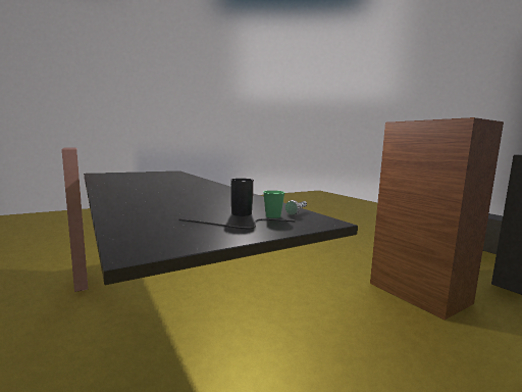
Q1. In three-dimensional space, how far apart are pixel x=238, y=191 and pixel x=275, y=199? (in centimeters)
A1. 12.1 centimetres

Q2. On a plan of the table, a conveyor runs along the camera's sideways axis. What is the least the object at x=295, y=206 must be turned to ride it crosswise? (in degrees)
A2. 36°

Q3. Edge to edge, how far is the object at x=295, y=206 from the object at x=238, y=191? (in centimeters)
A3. 10.9 centimetres

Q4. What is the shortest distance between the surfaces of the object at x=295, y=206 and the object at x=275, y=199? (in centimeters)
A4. 2.6 centimetres

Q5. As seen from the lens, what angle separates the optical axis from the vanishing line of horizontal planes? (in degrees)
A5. 10°

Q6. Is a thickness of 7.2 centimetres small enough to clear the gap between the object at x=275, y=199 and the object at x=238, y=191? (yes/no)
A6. No

